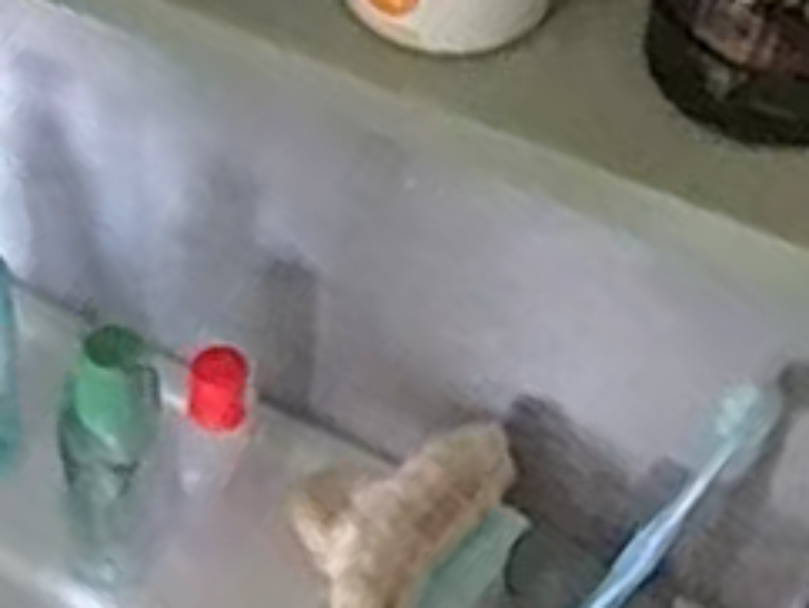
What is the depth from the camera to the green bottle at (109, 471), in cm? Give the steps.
Opposite edges: (116, 325), (92, 580)
Actual span across the view ≈ 10.0 cm
Span in the image = √((116 - 92)² + (580 - 325)²) = 256 px
Focal length ≈ 1900 px
Distance = focal length · actual span / span in the image = 1900 · 10.0 / 256 = 74.2 cm
